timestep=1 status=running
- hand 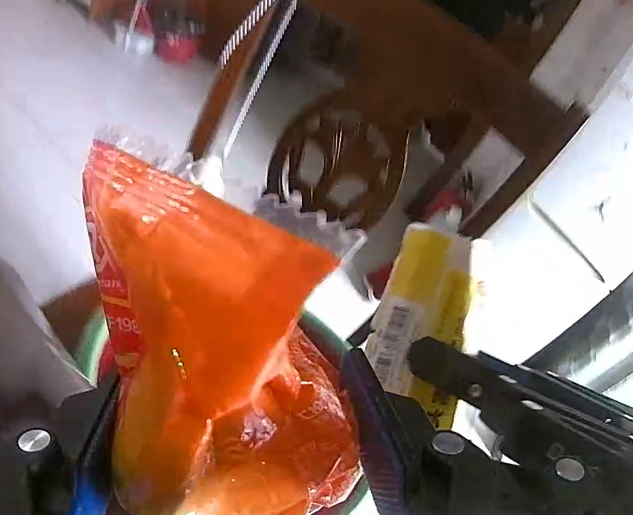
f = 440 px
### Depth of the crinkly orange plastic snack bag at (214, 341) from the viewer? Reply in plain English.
8.3 cm, roughly.

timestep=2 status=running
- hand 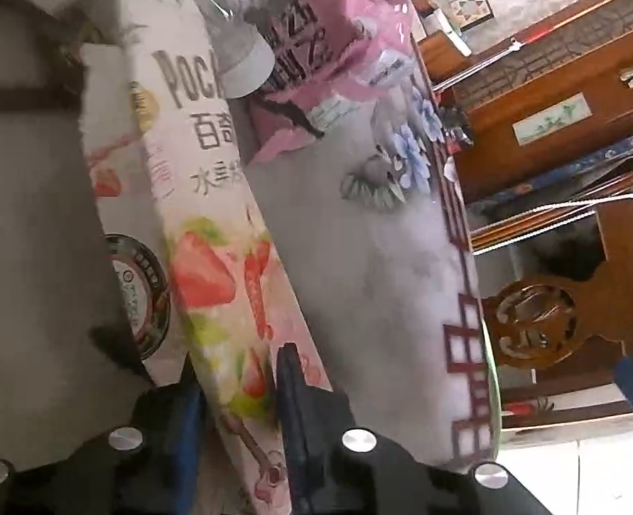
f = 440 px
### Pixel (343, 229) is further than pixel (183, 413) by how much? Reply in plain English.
It's 16.7 cm deeper.

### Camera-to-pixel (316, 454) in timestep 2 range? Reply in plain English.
Maybe 7.9 cm.

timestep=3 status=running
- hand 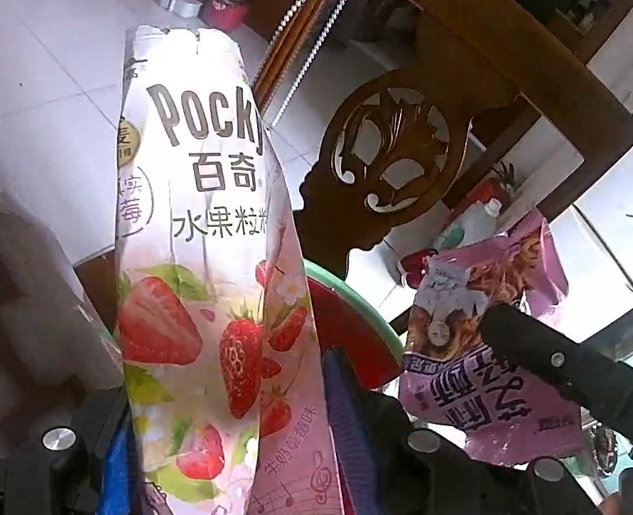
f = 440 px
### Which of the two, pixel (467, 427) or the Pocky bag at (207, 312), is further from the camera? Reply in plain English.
Pixel (467, 427) is deeper.

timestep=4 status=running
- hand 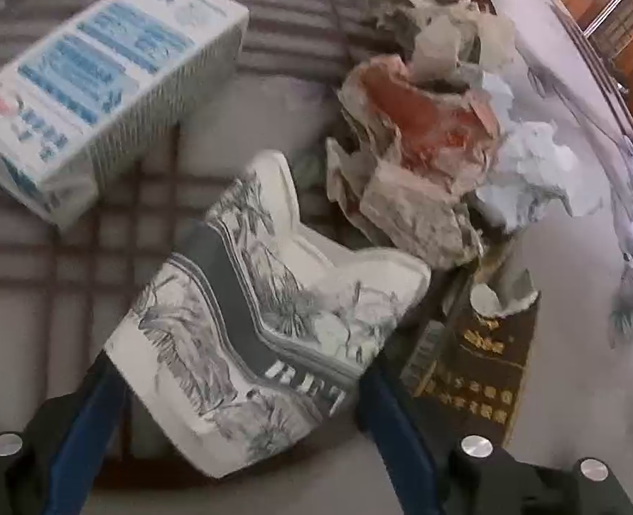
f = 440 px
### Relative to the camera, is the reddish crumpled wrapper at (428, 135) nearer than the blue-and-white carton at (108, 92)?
no

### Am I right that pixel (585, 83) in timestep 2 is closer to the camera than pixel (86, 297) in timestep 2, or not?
no

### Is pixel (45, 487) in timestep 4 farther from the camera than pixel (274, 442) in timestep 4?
no

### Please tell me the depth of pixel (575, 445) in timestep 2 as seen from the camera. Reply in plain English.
Close to 123.7 cm.

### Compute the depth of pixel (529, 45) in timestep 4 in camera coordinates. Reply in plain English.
31.1 cm or so.

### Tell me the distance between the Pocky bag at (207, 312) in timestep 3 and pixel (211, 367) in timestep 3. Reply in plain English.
It's about 1.2 cm.

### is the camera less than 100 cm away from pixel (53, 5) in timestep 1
no

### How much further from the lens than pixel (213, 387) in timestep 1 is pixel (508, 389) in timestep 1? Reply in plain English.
5.4 cm more distance.

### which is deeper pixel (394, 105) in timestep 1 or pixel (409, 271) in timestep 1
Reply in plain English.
Pixel (394, 105) in timestep 1 is farther.

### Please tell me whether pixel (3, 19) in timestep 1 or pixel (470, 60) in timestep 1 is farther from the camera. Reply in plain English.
Pixel (3, 19) in timestep 1 is the farther one.

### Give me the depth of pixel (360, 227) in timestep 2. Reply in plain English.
The camera is 26.6 cm from pixel (360, 227) in timestep 2.

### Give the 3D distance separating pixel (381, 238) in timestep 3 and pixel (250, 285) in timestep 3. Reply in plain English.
That's roughly 47.1 cm.

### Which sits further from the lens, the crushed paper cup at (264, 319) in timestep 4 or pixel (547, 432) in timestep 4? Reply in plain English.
I think pixel (547, 432) in timestep 4.

